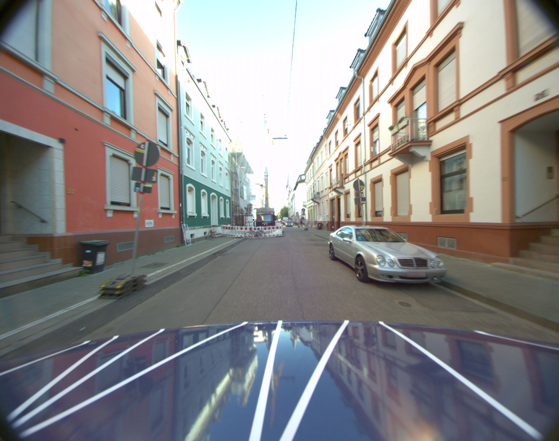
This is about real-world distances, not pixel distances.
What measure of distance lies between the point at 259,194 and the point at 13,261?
54652 millimetres

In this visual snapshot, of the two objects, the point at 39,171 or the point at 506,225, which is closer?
the point at 39,171

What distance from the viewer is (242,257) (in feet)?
30.8

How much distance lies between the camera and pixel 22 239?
4.97 metres

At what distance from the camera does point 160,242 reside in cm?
941

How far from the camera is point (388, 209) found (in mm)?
11034

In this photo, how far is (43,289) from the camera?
443 centimetres

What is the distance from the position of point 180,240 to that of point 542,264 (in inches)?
540

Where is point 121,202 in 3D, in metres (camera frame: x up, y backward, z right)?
(0.75, -7.41, -5.99)

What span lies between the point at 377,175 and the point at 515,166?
7.11m

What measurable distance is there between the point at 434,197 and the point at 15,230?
13086 mm

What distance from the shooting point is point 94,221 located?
618 centimetres

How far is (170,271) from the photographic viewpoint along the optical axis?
660 centimetres

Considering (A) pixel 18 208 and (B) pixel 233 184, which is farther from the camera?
(B) pixel 233 184

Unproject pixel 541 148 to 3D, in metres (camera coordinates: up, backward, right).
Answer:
(1.95, -5.18, 6.88)

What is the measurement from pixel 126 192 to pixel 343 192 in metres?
16.0

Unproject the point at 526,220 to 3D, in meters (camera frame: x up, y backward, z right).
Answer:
(0.05, -5.22, 6.55)

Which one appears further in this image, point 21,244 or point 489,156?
point 489,156

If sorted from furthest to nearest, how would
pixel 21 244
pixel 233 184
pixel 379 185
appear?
pixel 233 184 → pixel 379 185 → pixel 21 244

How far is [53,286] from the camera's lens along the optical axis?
4620 mm

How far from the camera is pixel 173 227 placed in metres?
10.8

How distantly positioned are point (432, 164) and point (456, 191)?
1.34 metres

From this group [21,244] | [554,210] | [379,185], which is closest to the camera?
[21,244]
